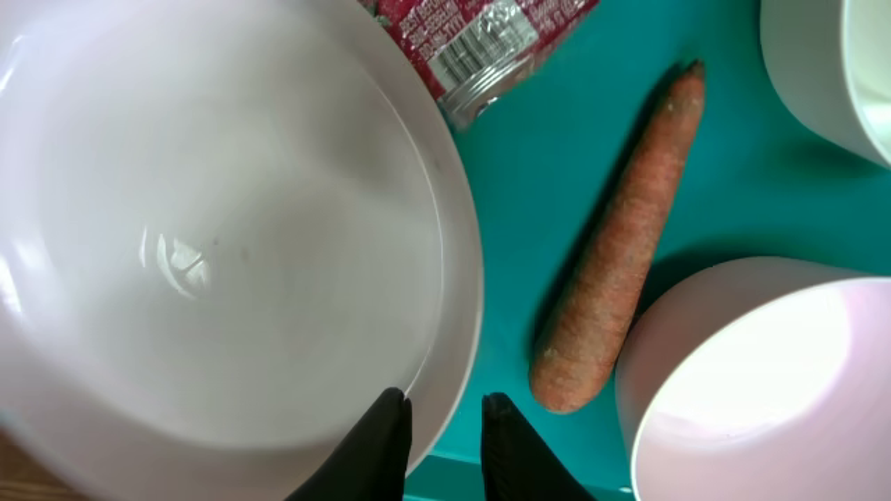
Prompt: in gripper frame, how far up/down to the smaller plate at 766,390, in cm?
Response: down 6.8 cm

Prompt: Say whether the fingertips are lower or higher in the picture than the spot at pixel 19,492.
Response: higher

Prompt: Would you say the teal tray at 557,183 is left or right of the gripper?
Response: right

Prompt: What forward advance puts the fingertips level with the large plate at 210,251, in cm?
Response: about 7.6 cm

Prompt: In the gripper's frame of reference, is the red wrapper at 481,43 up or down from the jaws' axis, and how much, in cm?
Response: up 6.9 cm

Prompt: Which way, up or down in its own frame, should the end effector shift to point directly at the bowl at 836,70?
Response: up

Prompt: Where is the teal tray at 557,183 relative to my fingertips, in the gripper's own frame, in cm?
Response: right 4.0 cm, up 2.3 cm, forward 8.6 cm

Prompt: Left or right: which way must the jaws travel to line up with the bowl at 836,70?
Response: right

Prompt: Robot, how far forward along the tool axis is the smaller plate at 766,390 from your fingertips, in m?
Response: about 0.079 m

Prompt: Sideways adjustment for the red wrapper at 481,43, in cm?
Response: right 1.1 cm

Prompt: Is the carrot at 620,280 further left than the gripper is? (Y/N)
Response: N

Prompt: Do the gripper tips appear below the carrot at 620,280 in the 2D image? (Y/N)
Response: Y

